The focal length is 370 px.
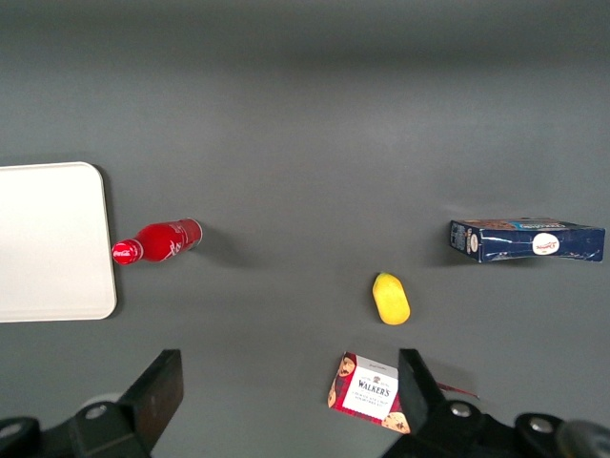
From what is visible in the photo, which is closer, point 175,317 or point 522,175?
point 522,175

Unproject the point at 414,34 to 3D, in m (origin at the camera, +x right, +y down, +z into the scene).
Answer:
(0.161, -0.299, 0.560)

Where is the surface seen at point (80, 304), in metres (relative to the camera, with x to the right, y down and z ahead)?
(-0.400, 0.132, 0.636)

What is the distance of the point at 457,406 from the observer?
0.096m

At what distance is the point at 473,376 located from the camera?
61.5 cm

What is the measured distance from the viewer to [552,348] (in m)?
0.604

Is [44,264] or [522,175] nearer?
[522,175]

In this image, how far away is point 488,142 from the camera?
572 millimetres

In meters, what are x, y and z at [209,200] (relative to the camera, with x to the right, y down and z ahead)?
(-0.165, -0.047, 0.605)

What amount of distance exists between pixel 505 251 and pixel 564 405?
1.173 ft

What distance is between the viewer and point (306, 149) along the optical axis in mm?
588

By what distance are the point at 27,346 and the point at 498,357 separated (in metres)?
0.825

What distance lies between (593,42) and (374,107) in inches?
13.35

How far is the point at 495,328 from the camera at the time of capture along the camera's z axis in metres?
0.605

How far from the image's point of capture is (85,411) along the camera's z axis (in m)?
0.096

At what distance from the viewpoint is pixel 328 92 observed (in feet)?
1.890

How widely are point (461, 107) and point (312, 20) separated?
0.882 ft

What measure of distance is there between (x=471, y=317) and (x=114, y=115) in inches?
26.54

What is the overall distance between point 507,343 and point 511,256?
221 millimetres

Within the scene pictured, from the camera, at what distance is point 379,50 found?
566 millimetres
